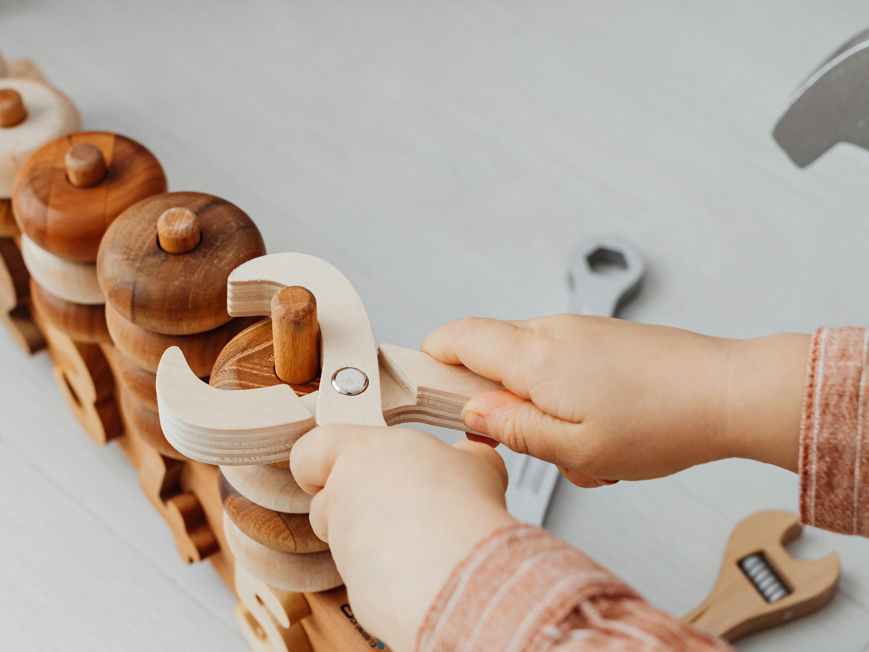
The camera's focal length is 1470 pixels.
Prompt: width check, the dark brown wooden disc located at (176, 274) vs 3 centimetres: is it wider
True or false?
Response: true

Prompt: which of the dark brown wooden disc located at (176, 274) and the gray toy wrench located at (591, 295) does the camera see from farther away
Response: gray toy wrench

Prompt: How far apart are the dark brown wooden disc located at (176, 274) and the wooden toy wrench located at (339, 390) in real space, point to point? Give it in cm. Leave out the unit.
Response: 8

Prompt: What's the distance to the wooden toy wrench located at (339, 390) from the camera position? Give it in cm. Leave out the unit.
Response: 43

